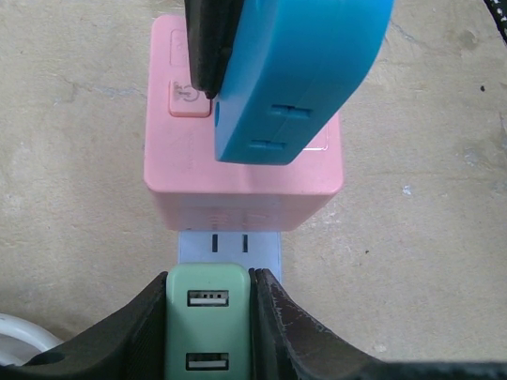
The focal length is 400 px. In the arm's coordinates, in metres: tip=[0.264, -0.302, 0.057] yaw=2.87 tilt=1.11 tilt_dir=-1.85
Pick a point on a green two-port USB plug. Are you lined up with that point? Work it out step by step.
Green two-port USB plug: at (207, 334)
Where the gripper would land if it went straight down: (217, 276)
Gap right in the image ≈ -0.002 m
Gap up in the image ≈ -0.019 m
Image right, in the arm's axes = (cos(yaw), sin(yaw)) = (cos(2.87), sin(2.87)) = (-0.963, 0.268)
Image up, in the arm's axes = (-sin(yaw), cos(yaw)) = (-0.268, -0.963)
Move = gap right × image right + gap up × image up = -0.002 × (-0.963, 0.268) + (-0.019) × (-0.268, -0.963) = (0.007, 0.018) m
Goal = tip + move = (0.264, -0.302) + (0.007, 0.018) = (0.271, -0.284) m
Distance to move = √(0.007² + 0.018²) = 0.019 m
Lined up (within 0.02 m)? 0.019 < 0.02, so yes
